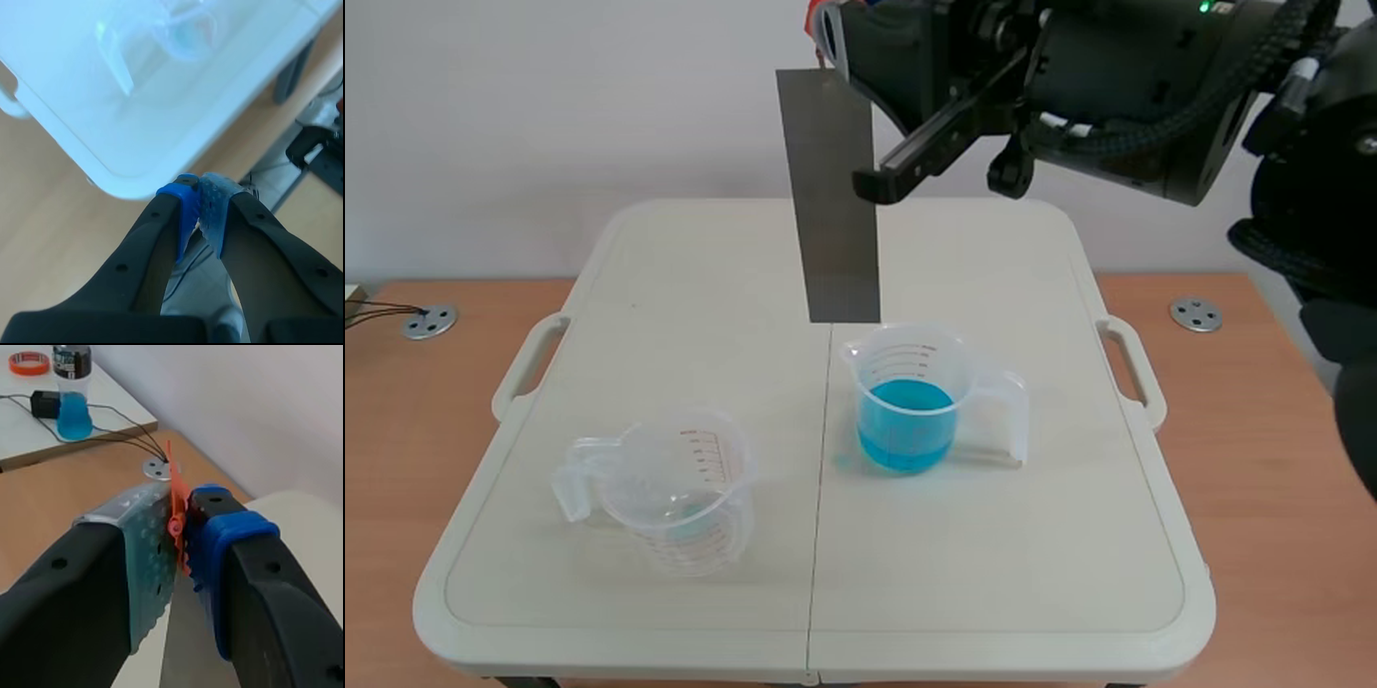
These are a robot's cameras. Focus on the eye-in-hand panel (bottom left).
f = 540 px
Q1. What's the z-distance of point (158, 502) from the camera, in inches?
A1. 4.8 in

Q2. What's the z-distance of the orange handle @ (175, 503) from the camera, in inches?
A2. 5.0 in

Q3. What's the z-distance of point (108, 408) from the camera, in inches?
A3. 45.5 in

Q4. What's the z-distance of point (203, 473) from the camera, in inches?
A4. 40.5 in

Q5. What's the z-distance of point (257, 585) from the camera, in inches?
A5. 3.4 in

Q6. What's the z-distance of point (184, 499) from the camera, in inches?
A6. 5.0 in

